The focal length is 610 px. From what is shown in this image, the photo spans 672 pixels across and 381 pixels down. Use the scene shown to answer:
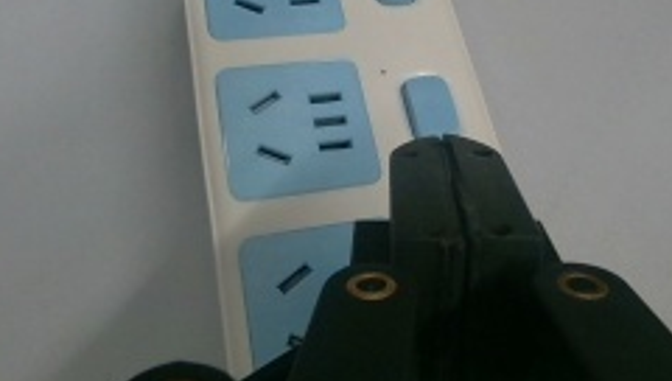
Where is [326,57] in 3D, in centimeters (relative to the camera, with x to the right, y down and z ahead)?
(-0.2, -3.3, 15.0)

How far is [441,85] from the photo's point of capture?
0.151 meters

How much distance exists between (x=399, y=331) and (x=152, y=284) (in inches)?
4.08

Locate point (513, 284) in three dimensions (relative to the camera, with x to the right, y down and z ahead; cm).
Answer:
(2.3, 1.2, 7.8)

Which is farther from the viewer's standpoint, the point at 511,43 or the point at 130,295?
the point at 511,43

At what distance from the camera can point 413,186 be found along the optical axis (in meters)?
0.089

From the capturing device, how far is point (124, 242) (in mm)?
158

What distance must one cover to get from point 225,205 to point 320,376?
0.079 meters

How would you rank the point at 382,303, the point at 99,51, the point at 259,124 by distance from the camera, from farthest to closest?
1. the point at 99,51
2. the point at 259,124
3. the point at 382,303

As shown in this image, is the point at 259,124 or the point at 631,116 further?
the point at 631,116

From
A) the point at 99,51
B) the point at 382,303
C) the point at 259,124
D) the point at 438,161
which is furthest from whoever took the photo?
the point at 99,51

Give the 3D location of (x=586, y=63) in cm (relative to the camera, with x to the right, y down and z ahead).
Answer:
(8.5, -4.3, 19.7)

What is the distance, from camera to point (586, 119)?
189 millimetres

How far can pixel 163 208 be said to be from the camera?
0.162m

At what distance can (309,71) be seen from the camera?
14.7 cm

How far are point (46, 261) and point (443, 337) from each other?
112mm

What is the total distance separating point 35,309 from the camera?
0.150m

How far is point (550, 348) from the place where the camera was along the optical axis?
67 millimetres

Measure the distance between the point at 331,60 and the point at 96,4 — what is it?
0.080 m

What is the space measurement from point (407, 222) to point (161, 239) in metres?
0.094

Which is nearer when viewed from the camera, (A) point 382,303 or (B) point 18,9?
(A) point 382,303

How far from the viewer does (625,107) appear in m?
0.192

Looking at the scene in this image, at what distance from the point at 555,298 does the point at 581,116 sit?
136mm
